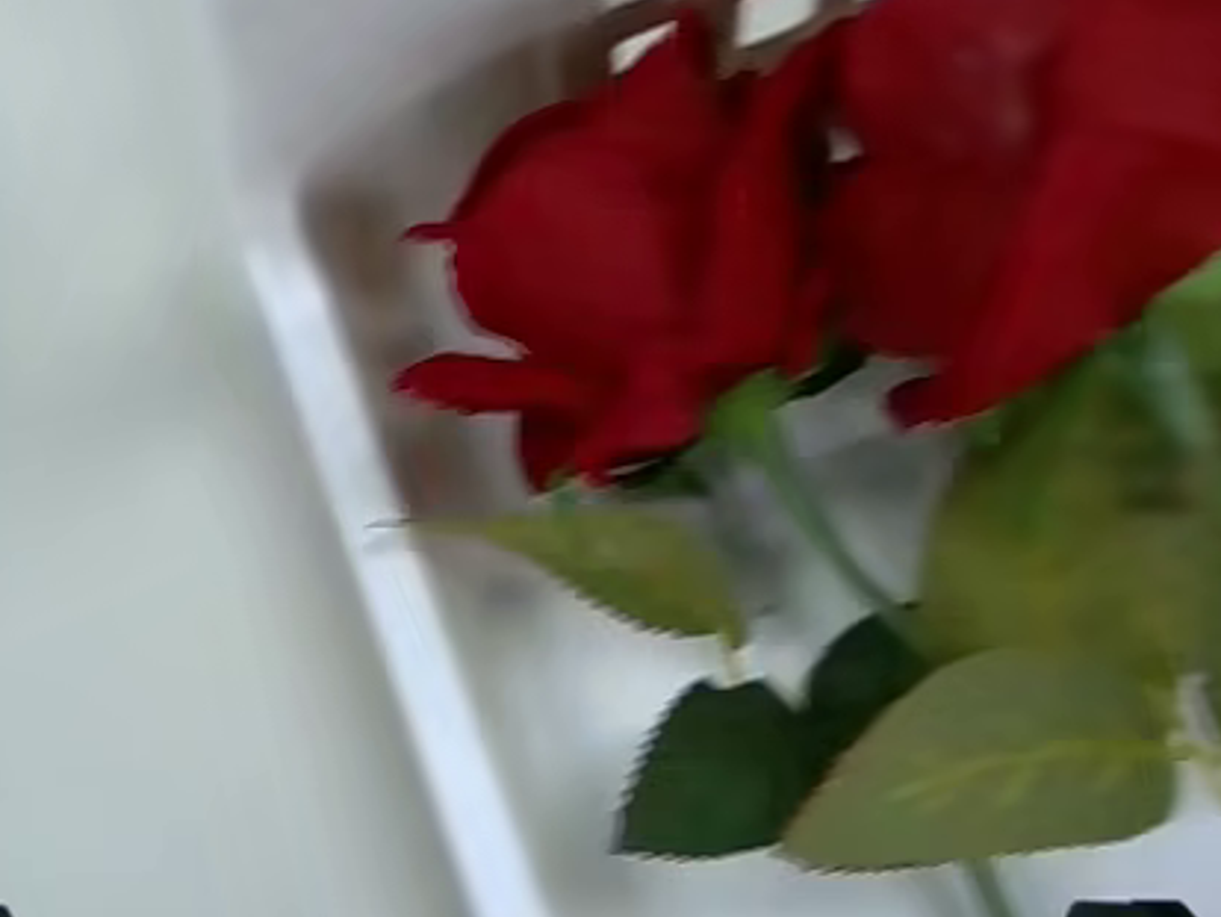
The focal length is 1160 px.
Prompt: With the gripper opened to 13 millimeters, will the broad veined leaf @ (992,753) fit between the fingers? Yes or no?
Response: No.

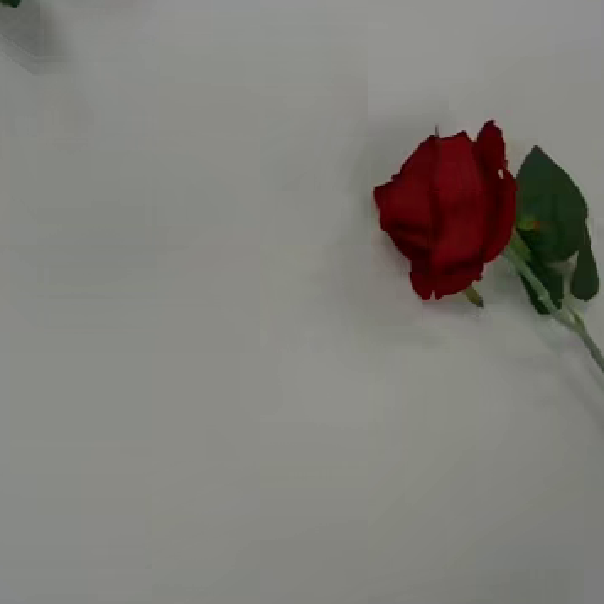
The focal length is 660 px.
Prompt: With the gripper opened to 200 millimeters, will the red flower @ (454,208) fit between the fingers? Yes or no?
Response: Yes.

